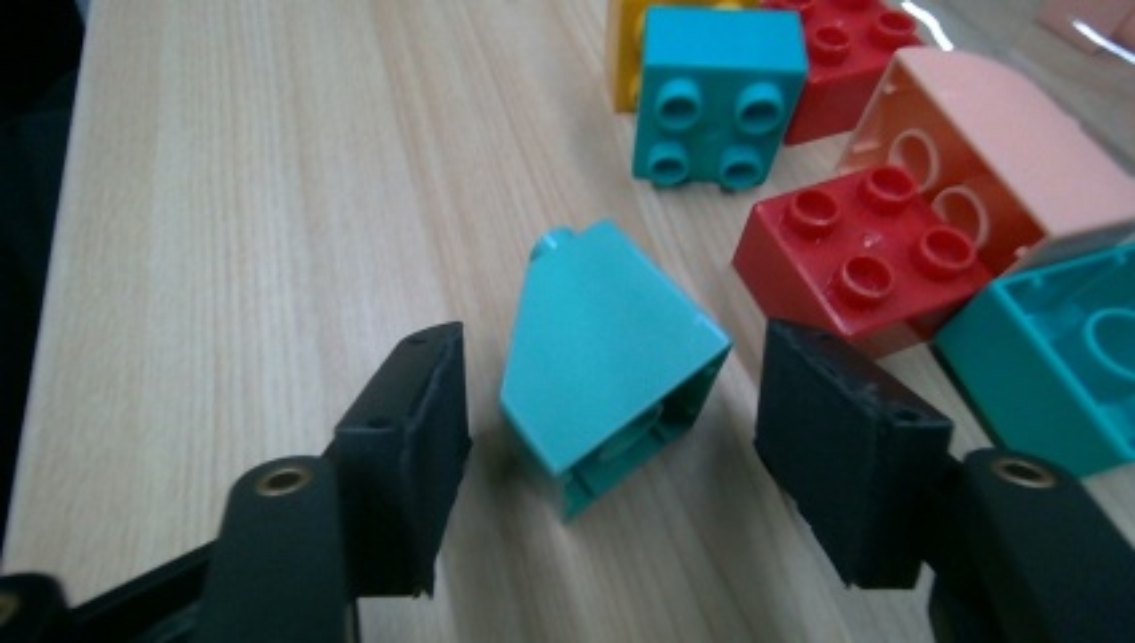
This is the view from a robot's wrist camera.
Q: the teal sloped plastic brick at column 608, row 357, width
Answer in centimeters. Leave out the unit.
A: 3.1
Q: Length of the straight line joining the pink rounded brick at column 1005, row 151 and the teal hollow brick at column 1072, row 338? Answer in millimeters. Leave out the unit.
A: 33
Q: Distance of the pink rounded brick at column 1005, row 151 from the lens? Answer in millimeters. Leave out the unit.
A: 98
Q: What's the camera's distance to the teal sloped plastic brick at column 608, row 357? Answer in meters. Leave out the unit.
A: 0.081
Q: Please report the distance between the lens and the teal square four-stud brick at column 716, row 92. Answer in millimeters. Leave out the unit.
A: 115
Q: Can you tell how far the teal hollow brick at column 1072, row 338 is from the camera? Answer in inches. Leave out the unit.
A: 3.6
